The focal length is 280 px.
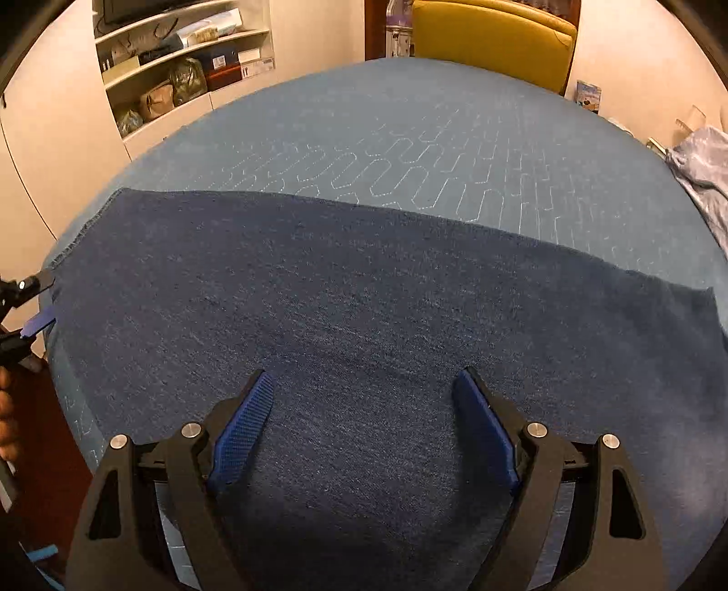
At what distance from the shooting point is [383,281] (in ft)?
0.492

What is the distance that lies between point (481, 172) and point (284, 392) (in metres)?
0.246

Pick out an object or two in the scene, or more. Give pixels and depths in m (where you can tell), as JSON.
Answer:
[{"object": "yellow chair", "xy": [490, 40]}, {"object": "blue quilted bed", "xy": [409, 137], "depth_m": 0.274}]

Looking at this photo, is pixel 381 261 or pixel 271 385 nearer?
pixel 271 385

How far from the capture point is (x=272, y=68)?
1140mm

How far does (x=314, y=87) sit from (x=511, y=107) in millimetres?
422

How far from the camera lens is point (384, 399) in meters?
0.115

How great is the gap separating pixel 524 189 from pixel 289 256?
0.216 metres

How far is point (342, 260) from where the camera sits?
0.521 feet

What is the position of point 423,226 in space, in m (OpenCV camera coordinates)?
(0.038, -0.049, 0.177)

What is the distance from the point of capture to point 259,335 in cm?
13.2

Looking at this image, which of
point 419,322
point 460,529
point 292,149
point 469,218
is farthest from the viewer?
point 292,149

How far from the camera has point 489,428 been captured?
0.258 ft

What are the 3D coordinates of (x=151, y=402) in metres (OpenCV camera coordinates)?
(-0.112, 0.053, 0.108)

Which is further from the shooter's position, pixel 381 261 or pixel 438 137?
pixel 438 137

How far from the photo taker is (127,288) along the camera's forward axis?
15.0 cm

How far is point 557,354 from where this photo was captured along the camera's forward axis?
0.123 meters

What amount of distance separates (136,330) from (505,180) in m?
0.320
